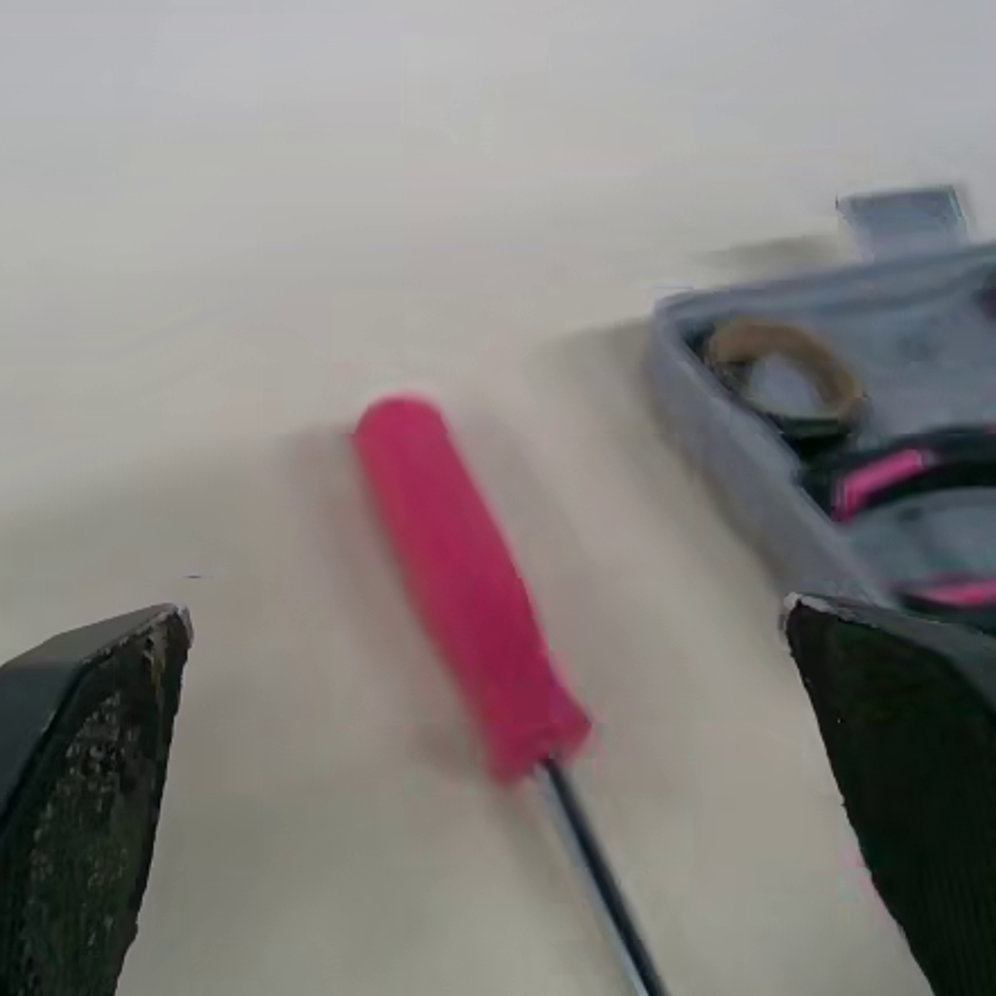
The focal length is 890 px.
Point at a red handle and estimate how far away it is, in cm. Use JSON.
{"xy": [466, 583], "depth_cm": 17.2}
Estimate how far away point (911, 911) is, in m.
0.08
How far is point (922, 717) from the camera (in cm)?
7.6
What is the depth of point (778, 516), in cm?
19.0
